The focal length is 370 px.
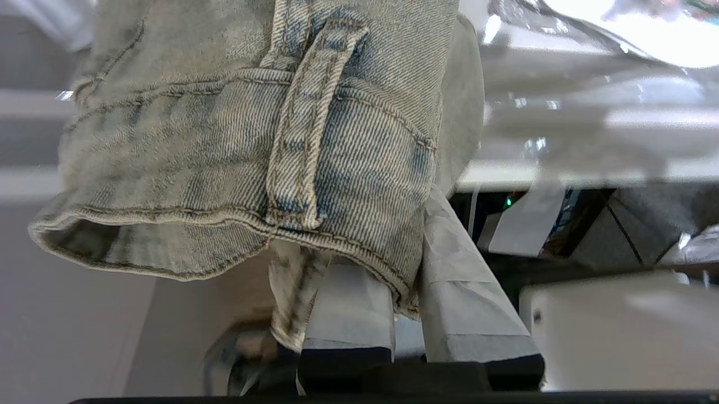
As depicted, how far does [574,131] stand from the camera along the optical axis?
297mm

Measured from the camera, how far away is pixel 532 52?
1.366ft

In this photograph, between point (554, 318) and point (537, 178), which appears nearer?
point (537, 178)

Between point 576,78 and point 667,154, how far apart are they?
15.6 cm

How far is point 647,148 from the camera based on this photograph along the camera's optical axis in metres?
0.289

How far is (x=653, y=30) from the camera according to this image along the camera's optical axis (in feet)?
1.238

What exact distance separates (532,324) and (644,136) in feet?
0.649

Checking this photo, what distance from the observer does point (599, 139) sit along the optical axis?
0.291m

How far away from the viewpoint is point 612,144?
0.289 m

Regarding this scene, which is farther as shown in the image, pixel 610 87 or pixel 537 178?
pixel 610 87

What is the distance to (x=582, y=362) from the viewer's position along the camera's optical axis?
0.351 m

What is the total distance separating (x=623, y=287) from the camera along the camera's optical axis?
389 mm

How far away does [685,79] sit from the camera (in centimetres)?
39.5

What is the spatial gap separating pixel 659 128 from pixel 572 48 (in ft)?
0.541

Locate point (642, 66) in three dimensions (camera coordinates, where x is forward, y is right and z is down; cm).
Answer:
(40.9, 31.6, -15.9)

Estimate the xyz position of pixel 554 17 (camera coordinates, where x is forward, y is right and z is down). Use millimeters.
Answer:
(377, 200, -197)

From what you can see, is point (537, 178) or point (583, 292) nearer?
point (537, 178)

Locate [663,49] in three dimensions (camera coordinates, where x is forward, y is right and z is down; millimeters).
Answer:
(395, 327, -172)

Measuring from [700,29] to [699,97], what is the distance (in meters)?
0.071

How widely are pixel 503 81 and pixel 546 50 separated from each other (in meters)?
0.075

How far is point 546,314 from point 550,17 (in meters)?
0.307
